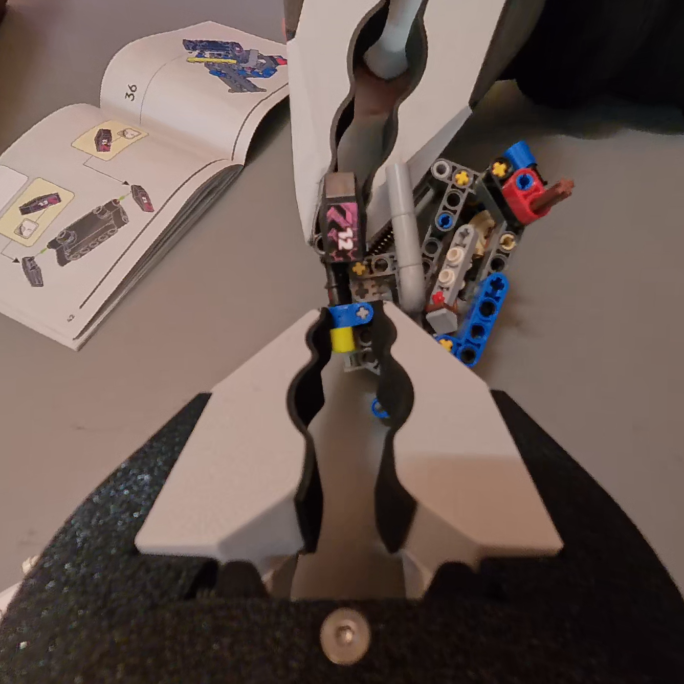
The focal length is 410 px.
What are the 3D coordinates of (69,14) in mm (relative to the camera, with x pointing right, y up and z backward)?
(-205, 246, -323)

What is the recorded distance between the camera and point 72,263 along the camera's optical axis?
0.199m

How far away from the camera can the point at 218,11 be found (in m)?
0.331

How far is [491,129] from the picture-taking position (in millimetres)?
268

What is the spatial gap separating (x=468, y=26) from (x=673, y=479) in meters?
0.185

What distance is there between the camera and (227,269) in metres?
0.208

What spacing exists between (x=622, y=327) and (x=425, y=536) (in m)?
0.182

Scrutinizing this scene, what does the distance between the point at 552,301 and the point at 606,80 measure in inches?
5.73

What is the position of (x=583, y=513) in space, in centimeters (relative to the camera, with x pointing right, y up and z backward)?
(4.1, -2.9, -6.7)

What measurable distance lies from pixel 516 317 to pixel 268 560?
16.8 cm

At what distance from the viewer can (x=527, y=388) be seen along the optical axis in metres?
0.179

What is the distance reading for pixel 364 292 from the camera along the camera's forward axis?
0.473 ft

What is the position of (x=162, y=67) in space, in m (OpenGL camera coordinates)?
(-0.107, 0.165, -0.256)

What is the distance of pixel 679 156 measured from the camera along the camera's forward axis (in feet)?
0.848

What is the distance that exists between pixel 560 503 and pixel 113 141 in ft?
0.872

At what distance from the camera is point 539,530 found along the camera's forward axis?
0.212 ft

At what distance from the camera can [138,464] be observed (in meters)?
0.077
